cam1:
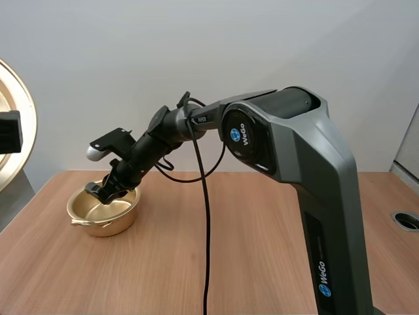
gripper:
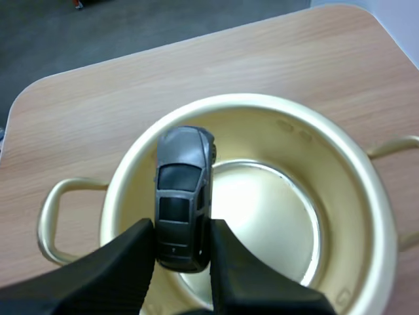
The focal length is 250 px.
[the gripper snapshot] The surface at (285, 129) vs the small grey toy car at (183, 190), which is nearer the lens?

The small grey toy car at (183, 190), it seems.

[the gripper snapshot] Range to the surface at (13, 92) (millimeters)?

Approximately 1446 millimeters.

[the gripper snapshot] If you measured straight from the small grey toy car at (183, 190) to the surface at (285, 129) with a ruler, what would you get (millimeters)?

About 103 millimeters.

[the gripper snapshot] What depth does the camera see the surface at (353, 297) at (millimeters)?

118 millimeters, roughly.

